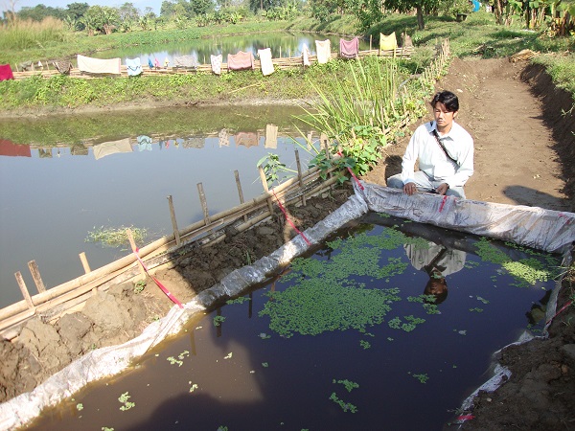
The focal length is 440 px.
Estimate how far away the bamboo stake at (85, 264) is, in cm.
376.2
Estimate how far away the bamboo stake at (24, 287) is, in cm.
337.5
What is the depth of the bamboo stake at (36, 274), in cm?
347.9
